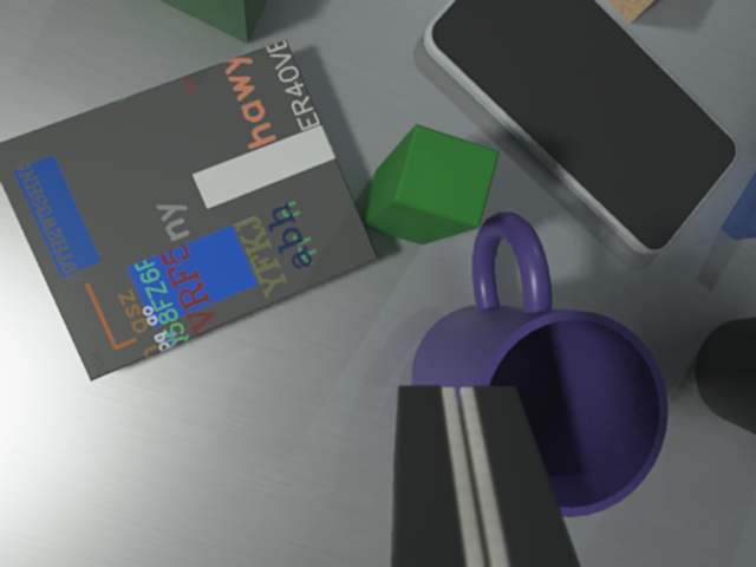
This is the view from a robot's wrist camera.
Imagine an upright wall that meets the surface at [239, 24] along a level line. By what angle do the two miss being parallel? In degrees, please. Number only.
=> 0
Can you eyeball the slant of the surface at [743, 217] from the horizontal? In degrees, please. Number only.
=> 90
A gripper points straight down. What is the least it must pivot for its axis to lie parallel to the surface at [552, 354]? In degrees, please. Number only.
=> 0
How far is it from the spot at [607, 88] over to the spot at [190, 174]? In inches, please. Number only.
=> 7.5
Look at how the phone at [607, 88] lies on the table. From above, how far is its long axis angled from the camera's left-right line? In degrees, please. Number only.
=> 41
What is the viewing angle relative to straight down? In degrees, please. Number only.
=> 10
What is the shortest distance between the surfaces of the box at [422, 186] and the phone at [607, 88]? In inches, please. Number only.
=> 1.7
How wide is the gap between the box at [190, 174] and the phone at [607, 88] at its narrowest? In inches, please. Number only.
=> 2.4
